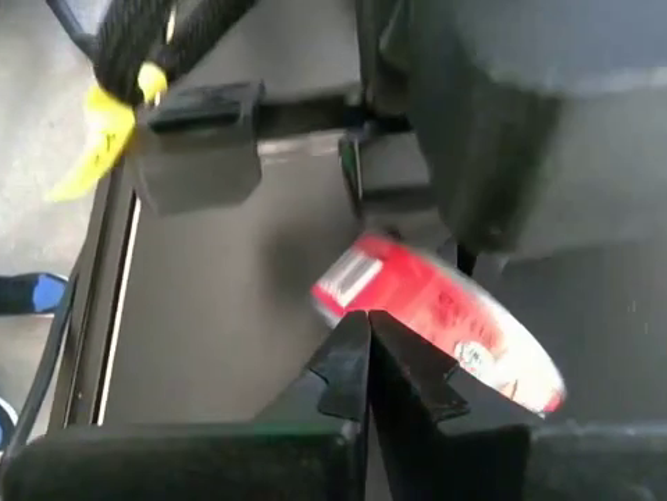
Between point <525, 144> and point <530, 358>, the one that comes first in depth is point <525, 144>.
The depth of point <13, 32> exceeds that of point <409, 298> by 47.3 inches.
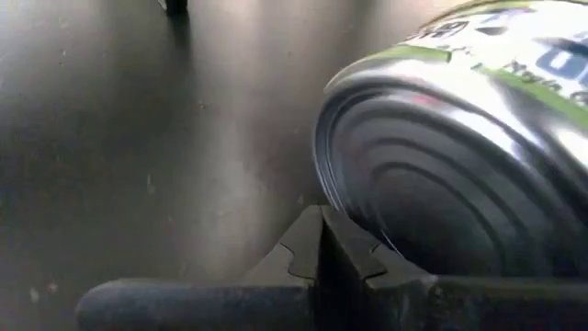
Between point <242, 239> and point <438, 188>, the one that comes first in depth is point <438, 188>.
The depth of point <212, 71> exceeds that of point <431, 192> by 2.3 inches.
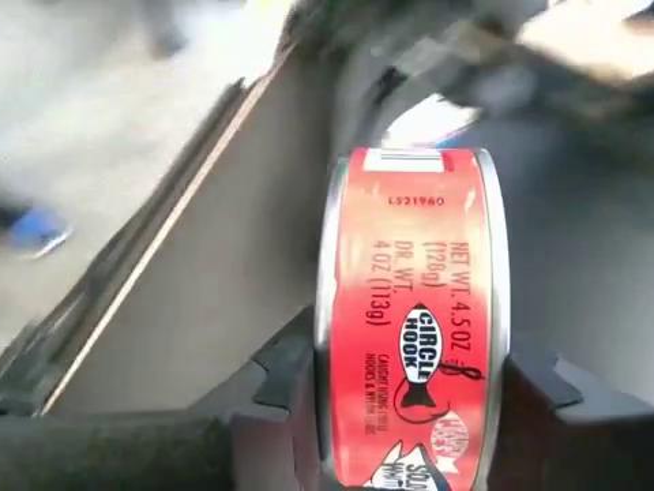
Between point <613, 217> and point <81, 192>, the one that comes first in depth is point <613, 217>.
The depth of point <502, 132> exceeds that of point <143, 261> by 3.3 inches.
